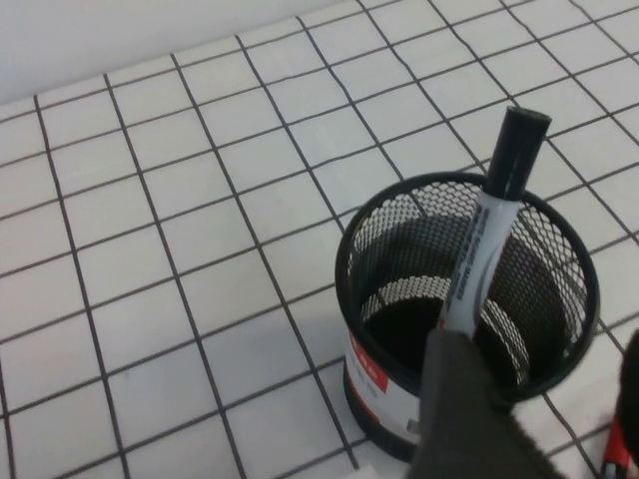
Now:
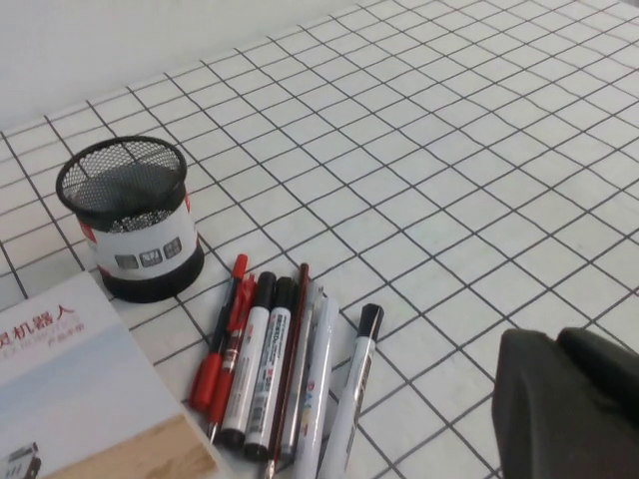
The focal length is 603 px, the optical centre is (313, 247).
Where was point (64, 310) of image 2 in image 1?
out of view
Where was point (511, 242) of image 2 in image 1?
out of view
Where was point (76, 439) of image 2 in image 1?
out of view
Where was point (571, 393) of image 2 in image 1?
on the gripper
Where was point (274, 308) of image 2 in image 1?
out of view
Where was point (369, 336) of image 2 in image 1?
out of view
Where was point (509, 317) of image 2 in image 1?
out of view
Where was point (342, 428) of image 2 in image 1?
out of view
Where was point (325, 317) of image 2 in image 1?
out of view
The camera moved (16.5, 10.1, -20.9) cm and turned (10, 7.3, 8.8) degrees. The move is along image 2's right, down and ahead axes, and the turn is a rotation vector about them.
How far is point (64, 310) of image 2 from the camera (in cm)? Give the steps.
Match in image 1: out of view, so can't triangulate
Estimated depth: about 39.1 cm
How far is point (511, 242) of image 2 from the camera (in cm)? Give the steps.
Match in image 1: out of view, so can't triangulate
Estimated depth: about 49.6 cm
